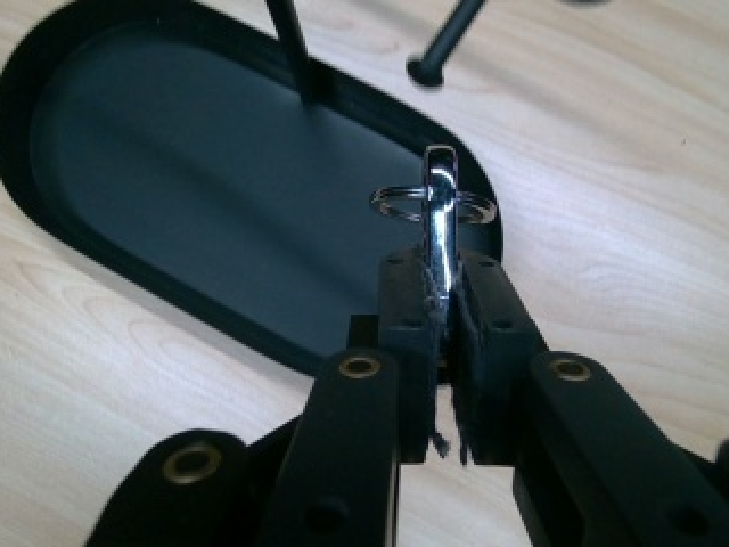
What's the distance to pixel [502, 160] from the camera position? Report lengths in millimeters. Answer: 293 millimeters
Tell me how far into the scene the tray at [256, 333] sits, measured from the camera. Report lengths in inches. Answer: 11.2 inches
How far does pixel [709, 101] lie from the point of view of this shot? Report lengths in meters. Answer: 0.290 meters
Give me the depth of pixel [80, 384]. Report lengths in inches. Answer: 11.4 inches
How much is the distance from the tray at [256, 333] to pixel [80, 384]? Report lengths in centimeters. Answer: 10.4 centimeters
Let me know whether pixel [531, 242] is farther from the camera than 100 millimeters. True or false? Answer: True
